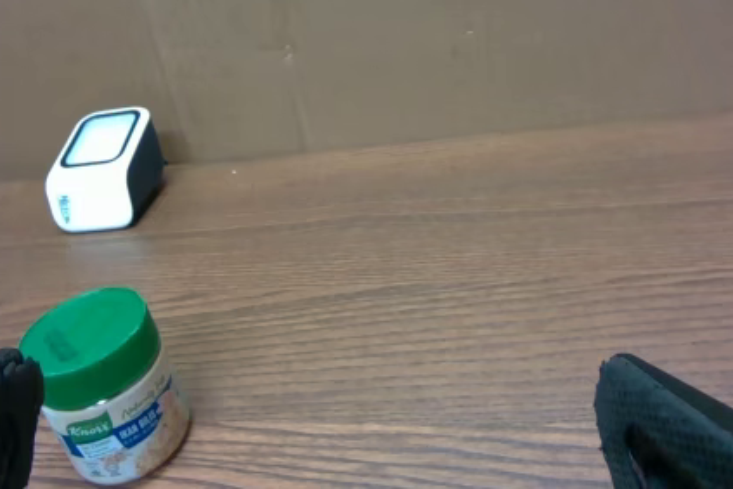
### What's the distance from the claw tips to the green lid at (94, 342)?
approx. 221 mm

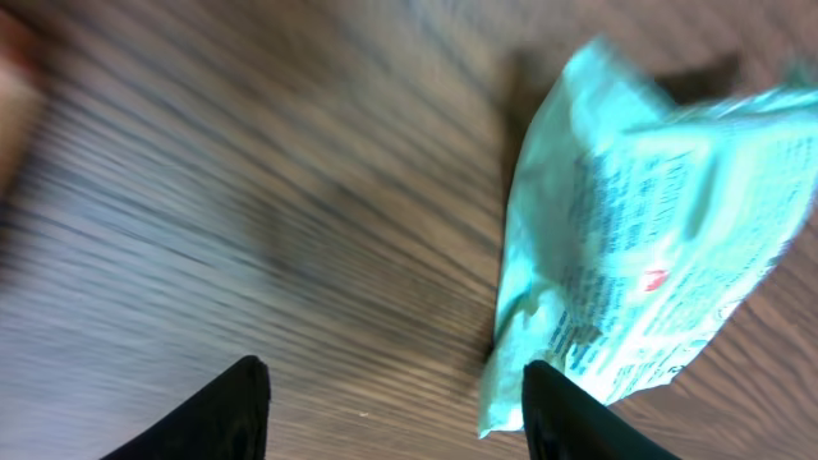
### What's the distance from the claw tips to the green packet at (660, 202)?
approx. 71 mm

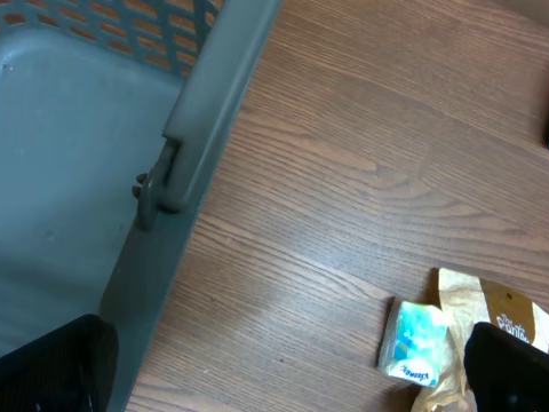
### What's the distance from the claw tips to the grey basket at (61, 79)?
approx. 365 mm

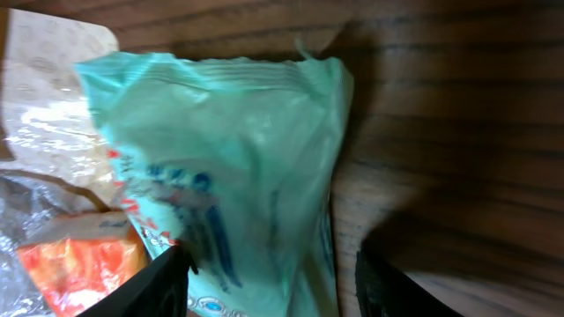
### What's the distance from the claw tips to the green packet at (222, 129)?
approx. 48 mm

